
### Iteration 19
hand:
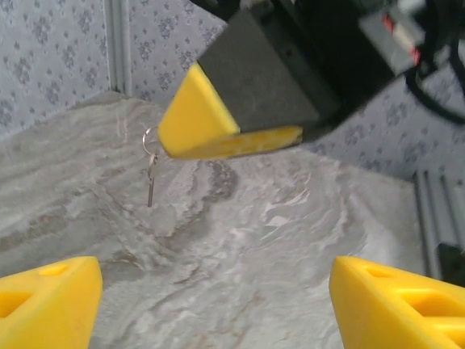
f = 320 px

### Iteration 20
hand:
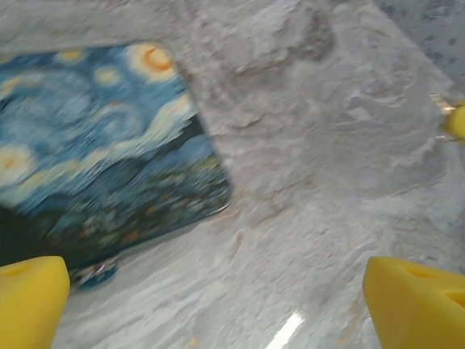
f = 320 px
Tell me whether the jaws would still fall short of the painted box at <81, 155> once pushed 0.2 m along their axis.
No.

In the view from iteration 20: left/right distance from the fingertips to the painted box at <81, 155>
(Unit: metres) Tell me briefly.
Roughly 0.069 m to the left.

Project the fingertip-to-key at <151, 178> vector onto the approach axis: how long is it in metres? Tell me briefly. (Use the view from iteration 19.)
Roughly 0.361 m.

